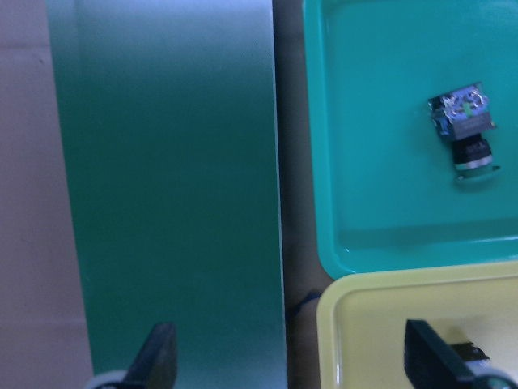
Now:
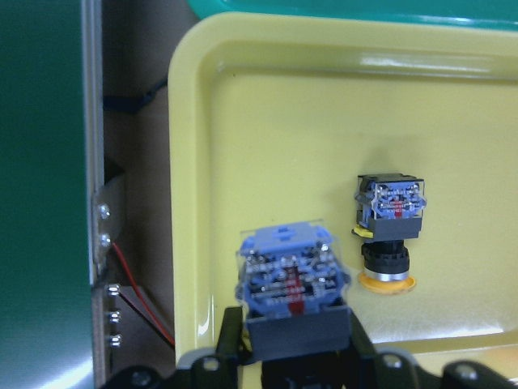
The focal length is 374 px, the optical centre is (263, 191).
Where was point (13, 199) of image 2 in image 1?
out of view
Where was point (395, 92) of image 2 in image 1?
[462, 289]
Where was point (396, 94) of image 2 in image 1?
[463, 290]
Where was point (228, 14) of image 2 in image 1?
[351, 274]
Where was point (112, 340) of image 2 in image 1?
out of view
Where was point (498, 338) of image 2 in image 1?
out of view
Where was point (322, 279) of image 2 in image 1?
out of view
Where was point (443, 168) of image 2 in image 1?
[503, 334]
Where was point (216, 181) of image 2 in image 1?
[341, 355]
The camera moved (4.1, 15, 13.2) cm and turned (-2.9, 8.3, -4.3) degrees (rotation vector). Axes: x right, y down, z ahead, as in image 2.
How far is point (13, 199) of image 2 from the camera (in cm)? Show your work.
Match in image 1: out of view, so can't triangulate
Depth ≈ 16.2 cm
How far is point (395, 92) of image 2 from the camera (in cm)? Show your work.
Match in image 1: (462, 289)
Lens distortion: small
Without the rotation = (462, 289) rotated by (2.9, -8.3, 4.3) degrees = (389, 275)
Disparity in y = 275 - 92 = 183 px
Pixels from centre = 275 - 191 = 84 px
Depth = (focal length · move down - pixels from centre · move ahead) / disparity = (374 · 15 - 84 · 13.2) / 183 = (5610 - 1108.8) / 183 = 4501.2 / 183 = 24.6 cm
